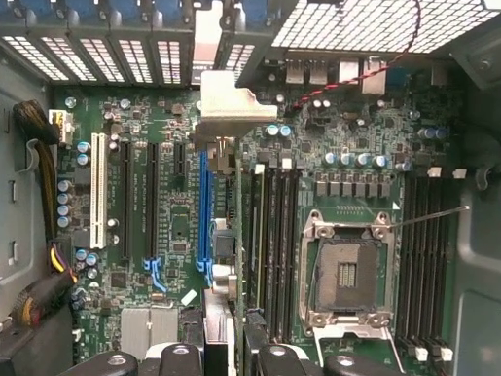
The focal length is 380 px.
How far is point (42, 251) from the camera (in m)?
0.289
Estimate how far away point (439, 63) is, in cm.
27.5
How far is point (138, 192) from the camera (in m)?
0.298
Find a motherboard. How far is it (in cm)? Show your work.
Location: (147, 210)
Edges: (58, 233), (454, 229)
Size in pixels = √((454 − 58)² + (233 − 229)²) = 396 px
True size ≈ 31.8 cm
Distance from the camera = focal length × true size / size in pixels = 380 × 31.8 / 396 = 30.5 cm
